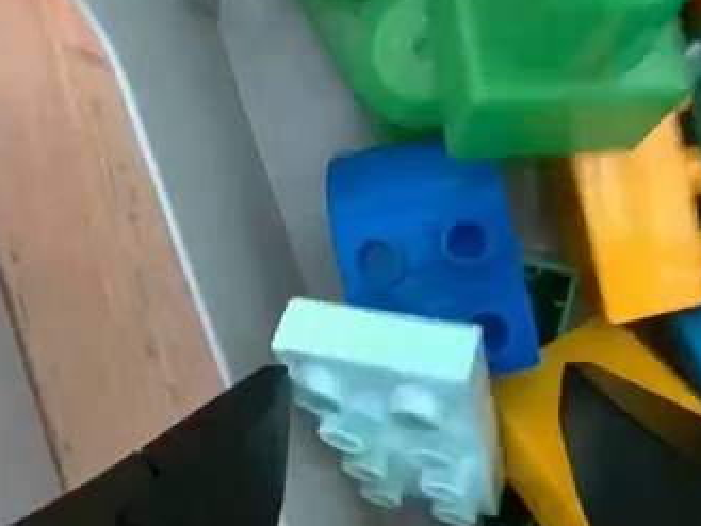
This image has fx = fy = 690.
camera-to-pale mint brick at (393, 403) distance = 107 millimetres
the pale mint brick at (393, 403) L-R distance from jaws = 5 millimetres left
